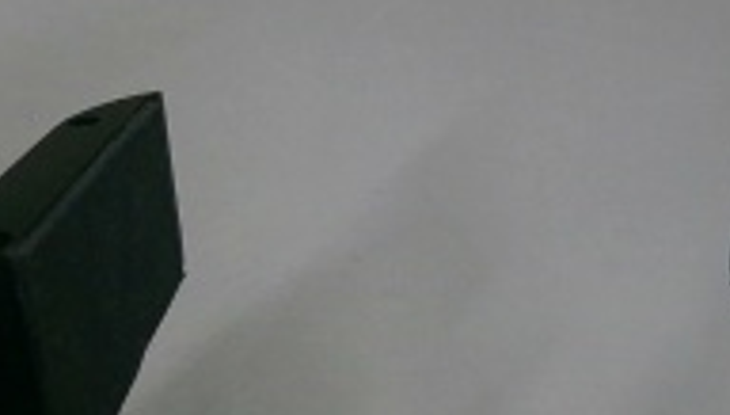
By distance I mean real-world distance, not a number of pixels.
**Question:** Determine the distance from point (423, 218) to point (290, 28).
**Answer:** Approx. 5.2 centimetres.

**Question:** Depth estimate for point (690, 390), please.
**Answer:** Approx. 15.2 centimetres.

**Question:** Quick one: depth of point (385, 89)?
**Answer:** Approx. 17.3 centimetres.

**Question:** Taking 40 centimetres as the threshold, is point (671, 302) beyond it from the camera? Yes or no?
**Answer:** No.

